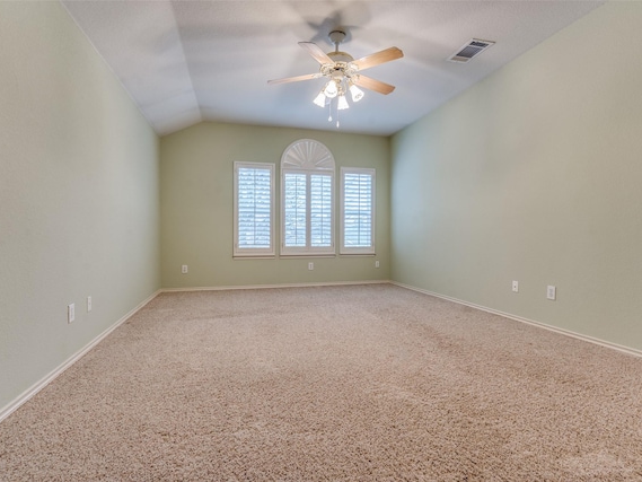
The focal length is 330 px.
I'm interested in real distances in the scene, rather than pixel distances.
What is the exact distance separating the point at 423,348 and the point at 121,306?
9.47ft

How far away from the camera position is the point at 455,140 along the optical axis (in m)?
4.17

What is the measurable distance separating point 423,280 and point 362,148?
98.9 inches

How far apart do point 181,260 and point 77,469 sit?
162 inches

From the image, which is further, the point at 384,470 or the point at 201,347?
the point at 201,347

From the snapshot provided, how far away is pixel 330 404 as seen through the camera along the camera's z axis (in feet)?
5.43

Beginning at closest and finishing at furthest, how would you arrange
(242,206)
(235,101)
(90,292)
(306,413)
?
(306,413)
(90,292)
(235,101)
(242,206)

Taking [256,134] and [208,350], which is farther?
[256,134]

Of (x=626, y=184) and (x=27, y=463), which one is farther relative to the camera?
(x=626, y=184)

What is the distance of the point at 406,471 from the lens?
1.18m

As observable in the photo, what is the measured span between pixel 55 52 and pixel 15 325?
5.45ft

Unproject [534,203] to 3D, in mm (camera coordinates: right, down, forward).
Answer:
(2045, -358, 3105)

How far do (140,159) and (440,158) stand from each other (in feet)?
12.7

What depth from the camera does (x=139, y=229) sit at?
3.98 m

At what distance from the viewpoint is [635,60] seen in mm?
2301

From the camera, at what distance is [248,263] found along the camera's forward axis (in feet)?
17.4

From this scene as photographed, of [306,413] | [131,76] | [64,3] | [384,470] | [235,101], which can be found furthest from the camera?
[235,101]

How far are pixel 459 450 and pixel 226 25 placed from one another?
3214mm

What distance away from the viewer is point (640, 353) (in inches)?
89.2

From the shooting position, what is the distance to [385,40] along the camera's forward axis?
2.91 m

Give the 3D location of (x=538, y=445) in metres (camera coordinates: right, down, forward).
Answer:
(0.88, 0.83, 1.31)

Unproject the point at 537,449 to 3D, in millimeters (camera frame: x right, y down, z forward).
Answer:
(860, 827, 1286)

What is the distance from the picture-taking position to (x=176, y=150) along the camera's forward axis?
506 centimetres
